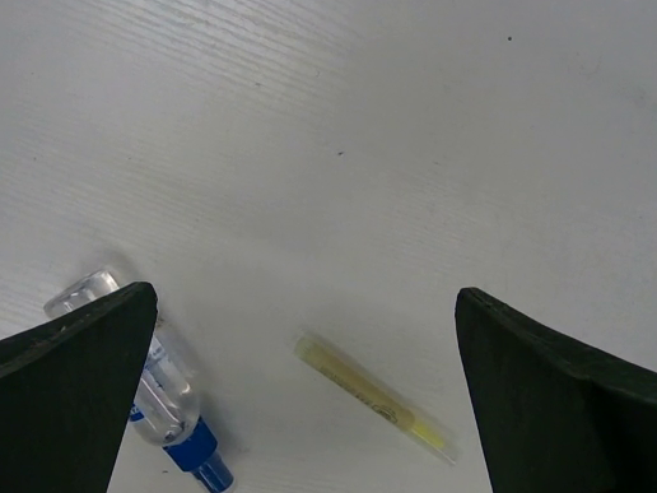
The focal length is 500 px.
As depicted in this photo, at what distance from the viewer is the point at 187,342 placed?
0.843 feet

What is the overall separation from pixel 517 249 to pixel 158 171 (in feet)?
0.658

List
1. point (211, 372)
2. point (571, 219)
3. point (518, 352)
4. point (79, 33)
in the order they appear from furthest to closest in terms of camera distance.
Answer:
1. point (571, 219)
2. point (211, 372)
3. point (79, 33)
4. point (518, 352)

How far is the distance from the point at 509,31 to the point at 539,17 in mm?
19

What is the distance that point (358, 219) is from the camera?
26.5cm

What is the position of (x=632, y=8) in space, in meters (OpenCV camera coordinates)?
(0.170, -0.134, 0.277)

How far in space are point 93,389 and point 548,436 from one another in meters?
0.094

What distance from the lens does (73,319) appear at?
0.110 metres

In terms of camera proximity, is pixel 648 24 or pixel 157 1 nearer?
pixel 157 1

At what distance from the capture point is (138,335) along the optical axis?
137 mm

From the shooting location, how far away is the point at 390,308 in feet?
0.908

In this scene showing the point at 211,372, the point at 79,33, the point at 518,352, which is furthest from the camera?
the point at 211,372

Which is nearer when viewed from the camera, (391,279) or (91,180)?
(91,180)

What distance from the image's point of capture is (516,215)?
11.14 inches

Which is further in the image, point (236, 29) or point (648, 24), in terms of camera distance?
point (648, 24)

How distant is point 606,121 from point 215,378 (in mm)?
262

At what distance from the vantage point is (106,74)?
0.229 metres

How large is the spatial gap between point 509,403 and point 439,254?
173mm

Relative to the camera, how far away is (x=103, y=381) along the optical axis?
0.115 metres

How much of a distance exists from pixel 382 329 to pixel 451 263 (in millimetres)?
53

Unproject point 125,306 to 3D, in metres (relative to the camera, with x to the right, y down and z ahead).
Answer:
(-0.052, 0.015, 0.127)

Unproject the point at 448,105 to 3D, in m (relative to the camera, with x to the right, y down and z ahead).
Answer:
(0.064, -0.075, 0.265)

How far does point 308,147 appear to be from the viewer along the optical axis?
0.831 ft
